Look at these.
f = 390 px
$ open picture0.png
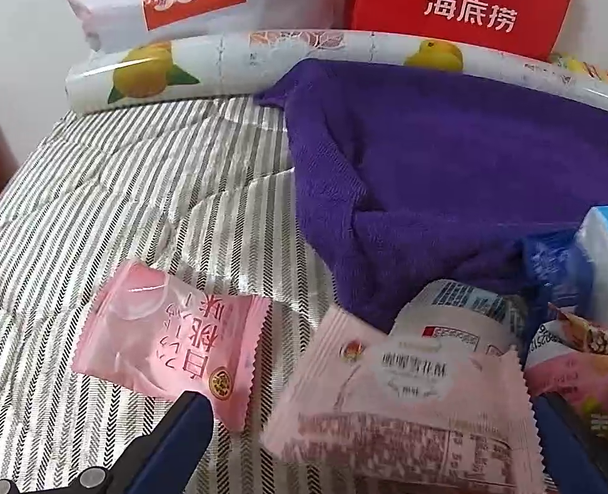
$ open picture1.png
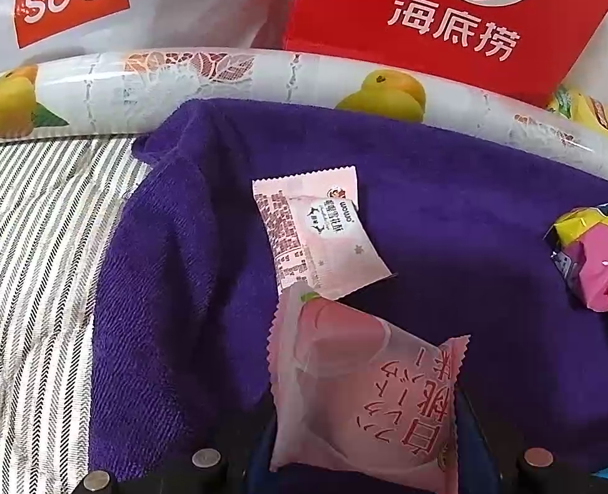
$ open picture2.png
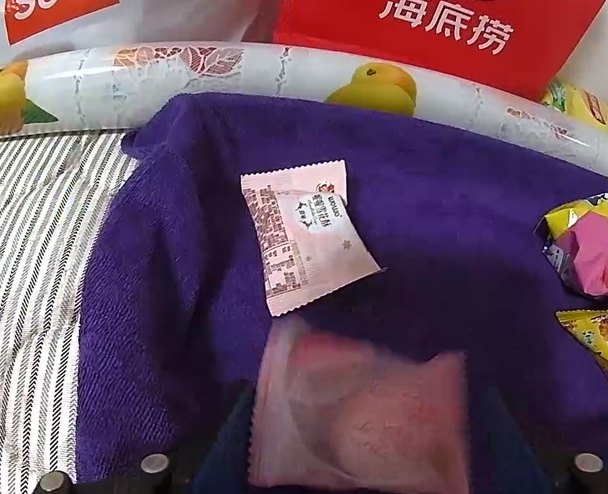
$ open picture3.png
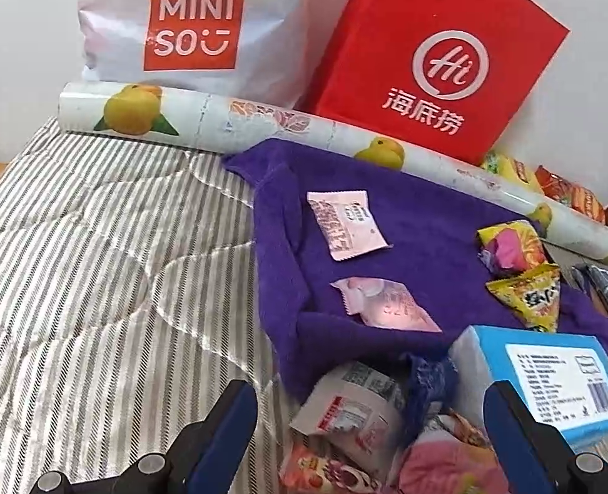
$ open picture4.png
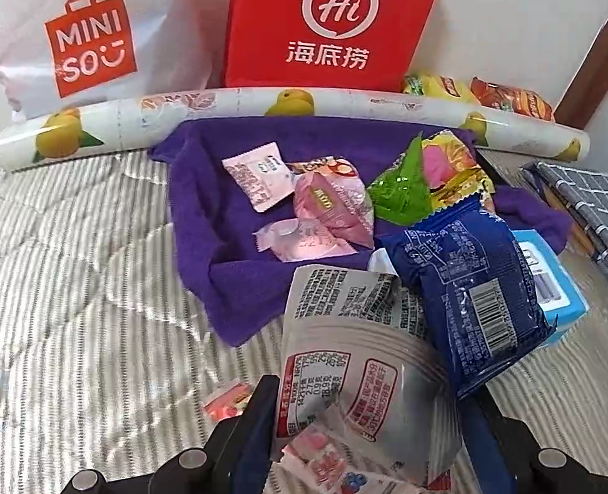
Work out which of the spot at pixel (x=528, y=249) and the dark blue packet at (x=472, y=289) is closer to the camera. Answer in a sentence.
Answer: Weighing the spot at pixel (x=528, y=249) against the dark blue packet at (x=472, y=289) for camera distance, the nearer is the dark blue packet at (x=472, y=289).
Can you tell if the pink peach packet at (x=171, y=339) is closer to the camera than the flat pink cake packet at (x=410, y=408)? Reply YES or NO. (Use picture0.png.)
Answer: NO.
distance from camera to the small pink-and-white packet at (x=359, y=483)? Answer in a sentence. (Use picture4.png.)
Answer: The small pink-and-white packet at (x=359, y=483) has a depth from the camera of 16.6 centimeters.
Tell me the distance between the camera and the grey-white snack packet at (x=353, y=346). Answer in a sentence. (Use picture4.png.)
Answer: The photo places the grey-white snack packet at (x=353, y=346) at a depth of 9.9 centimeters.
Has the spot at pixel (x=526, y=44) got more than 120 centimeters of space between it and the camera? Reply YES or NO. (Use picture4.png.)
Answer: NO.
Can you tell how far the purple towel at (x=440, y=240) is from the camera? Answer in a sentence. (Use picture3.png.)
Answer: The purple towel at (x=440, y=240) lies at roughly 37.9 centimeters from the camera.
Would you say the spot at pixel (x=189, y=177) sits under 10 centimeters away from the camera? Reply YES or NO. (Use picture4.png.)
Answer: NO.
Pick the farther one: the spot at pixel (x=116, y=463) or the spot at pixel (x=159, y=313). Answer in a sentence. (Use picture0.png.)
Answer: Of the spot at pixel (x=116, y=463) and the spot at pixel (x=159, y=313), the more remote from the camera is the spot at pixel (x=159, y=313).
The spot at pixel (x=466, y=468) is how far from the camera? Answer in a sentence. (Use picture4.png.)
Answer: The estimated depth of the spot at pixel (x=466, y=468) from the camera is 19.5 centimeters.
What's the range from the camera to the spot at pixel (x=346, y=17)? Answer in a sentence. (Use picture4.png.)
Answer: The range from the camera to the spot at pixel (x=346, y=17) is 37.5 centimeters.
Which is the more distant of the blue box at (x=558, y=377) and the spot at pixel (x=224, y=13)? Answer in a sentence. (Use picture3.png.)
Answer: Of the pair the blue box at (x=558, y=377) and the spot at pixel (x=224, y=13), the one farther out is the spot at pixel (x=224, y=13).
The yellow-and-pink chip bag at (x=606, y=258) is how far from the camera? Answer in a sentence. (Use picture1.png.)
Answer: The range from the camera to the yellow-and-pink chip bag at (x=606, y=258) is 16.6 centimeters.
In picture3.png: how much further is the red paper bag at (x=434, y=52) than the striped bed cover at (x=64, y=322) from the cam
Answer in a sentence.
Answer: The depth gap between the striped bed cover at (x=64, y=322) and the farther red paper bag at (x=434, y=52) is 15.0 centimeters.
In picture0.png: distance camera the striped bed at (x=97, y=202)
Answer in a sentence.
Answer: The camera is separated from the striped bed at (x=97, y=202) by 22.1 centimeters.
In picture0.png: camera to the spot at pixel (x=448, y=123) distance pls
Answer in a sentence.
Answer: The distance between the lens and the spot at pixel (x=448, y=123) is 28.5 centimeters.
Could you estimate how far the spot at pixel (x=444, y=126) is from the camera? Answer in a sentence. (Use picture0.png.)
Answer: Along the camera's viewing axis, the spot at pixel (x=444, y=126) is 28.2 centimeters out.
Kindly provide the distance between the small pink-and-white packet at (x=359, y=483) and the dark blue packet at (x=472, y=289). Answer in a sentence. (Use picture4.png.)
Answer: The distance separating the small pink-and-white packet at (x=359, y=483) and the dark blue packet at (x=472, y=289) is roughly 12.6 centimeters.
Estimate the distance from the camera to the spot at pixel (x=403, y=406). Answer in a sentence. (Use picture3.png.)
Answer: The photo places the spot at pixel (x=403, y=406) at a depth of 20.0 centimeters.
